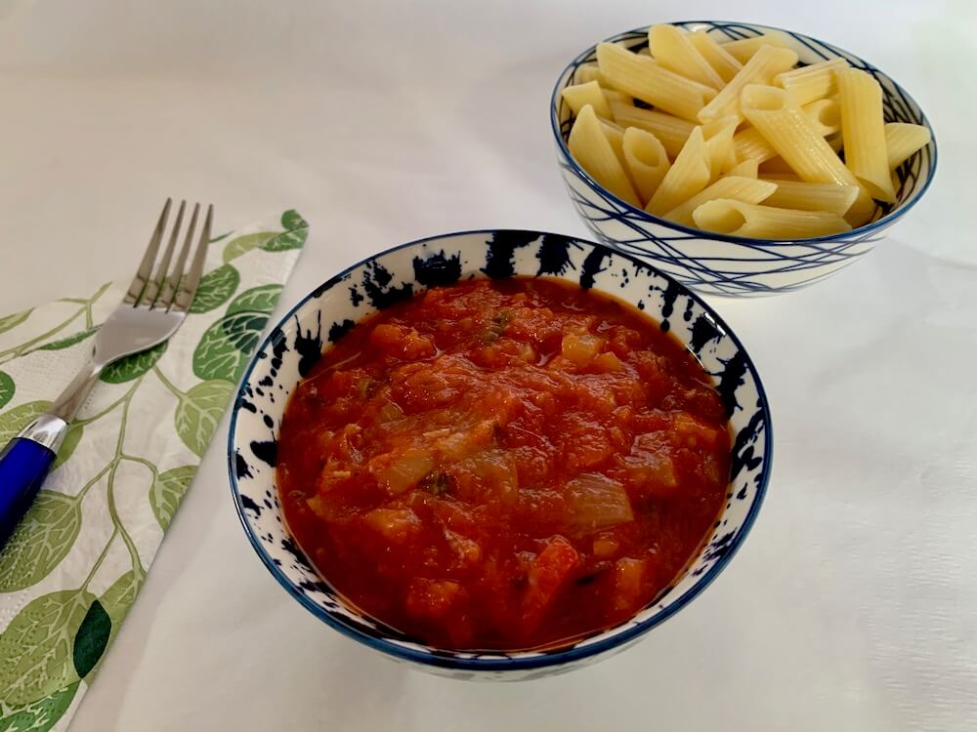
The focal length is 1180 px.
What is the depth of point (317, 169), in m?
0.446
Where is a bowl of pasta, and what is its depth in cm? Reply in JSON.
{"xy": [738, 152], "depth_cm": 36.6}
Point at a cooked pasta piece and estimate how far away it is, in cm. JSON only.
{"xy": [766, 220], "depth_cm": 33.9}
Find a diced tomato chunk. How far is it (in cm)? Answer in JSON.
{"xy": [548, 579], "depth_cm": 25.6}
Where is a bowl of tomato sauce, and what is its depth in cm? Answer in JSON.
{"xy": [497, 452], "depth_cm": 27.6}
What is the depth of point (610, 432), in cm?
28.2
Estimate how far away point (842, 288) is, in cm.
38.8
